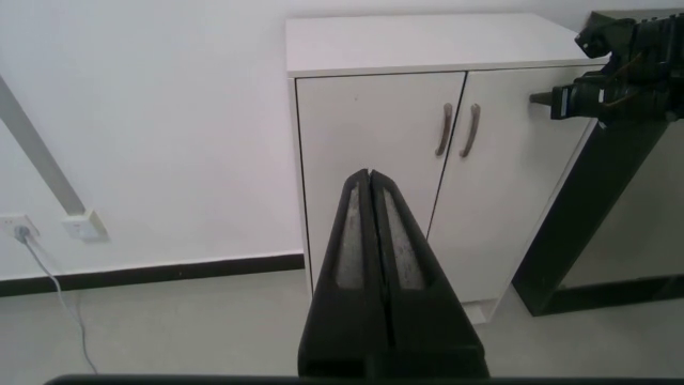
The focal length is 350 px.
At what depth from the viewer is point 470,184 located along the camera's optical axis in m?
0.619

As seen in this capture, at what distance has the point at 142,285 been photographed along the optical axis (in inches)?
41.47

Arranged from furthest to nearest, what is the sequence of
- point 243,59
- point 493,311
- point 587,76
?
point 493,311 > point 243,59 > point 587,76

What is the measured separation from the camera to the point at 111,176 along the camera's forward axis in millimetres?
814

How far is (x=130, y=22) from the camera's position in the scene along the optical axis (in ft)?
2.036

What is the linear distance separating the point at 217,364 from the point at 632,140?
1048mm

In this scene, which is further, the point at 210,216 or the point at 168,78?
the point at 210,216

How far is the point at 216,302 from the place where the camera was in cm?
102.2

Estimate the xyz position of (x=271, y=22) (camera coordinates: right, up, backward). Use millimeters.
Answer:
(-129, 323, -652)

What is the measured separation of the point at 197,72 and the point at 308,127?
34.8 centimetres

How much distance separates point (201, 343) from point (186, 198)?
0.397m

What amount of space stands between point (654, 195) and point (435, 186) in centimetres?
49.5

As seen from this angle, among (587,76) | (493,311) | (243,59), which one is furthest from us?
(493,311)

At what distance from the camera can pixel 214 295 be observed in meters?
1.035

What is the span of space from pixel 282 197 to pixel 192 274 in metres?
0.398

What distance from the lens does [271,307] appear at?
39.96 inches

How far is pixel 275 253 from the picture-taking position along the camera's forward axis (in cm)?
106.2

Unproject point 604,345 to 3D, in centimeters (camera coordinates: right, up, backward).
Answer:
(73.1, -41.7, -96.7)

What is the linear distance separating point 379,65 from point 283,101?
13.61 inches

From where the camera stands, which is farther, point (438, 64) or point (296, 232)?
point (296, 232)

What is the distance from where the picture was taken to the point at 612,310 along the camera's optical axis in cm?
104.2

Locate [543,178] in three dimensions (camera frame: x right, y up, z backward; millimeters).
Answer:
(368, 33, -636)

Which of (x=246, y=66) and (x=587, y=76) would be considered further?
(x=246, y=66)
